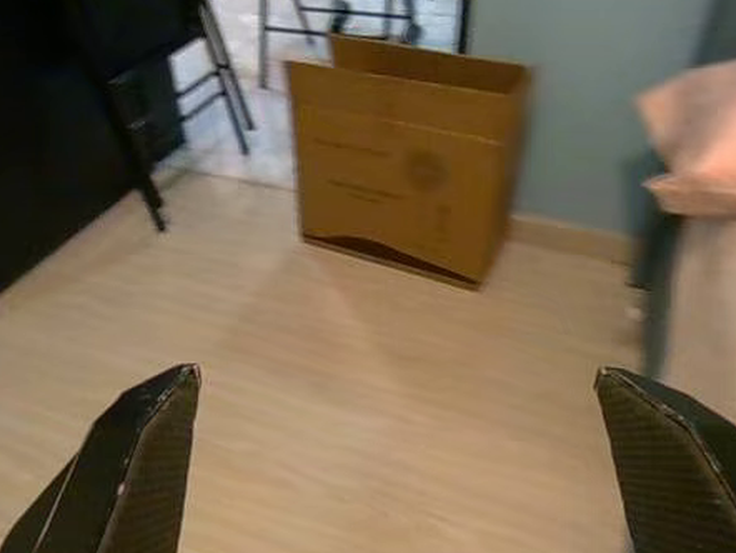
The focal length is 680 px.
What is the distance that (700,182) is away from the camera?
0.87 meters

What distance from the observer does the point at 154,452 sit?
0.284ft

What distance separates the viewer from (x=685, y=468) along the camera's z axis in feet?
0.28

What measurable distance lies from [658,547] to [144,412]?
0.233 feet

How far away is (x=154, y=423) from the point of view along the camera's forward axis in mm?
88

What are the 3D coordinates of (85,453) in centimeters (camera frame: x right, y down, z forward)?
(-3.4, 2.1, 8.0)

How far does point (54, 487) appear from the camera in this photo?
7.6 cm

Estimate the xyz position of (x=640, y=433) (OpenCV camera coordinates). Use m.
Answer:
(0.039, 0.023, 0.099)

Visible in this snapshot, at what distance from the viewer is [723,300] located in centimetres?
79.9

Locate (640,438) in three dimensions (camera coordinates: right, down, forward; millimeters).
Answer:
(39, 24, 99)

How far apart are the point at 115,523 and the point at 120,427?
0.050 feet

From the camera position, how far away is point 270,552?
0.95 m

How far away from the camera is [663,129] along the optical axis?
42.23 inches

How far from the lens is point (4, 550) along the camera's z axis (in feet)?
0.23

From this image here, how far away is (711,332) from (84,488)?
0.84 metres
